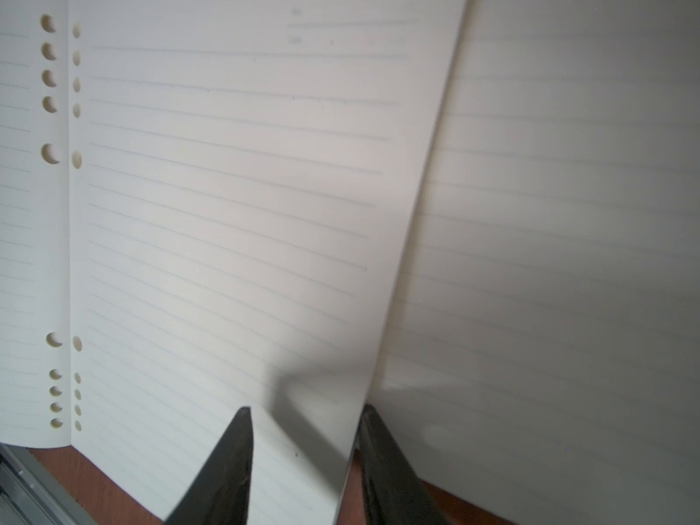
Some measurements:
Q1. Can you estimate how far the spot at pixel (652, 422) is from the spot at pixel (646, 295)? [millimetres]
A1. 28 millimetres

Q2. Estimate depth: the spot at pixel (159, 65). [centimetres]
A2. 9.3 centimetres

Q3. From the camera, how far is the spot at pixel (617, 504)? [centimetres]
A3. 8.0 centimetres

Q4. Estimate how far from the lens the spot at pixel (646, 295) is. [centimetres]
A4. 7.2 centimetres

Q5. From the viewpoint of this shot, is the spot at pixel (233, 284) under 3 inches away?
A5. No

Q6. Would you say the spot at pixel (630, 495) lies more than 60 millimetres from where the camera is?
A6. Yes

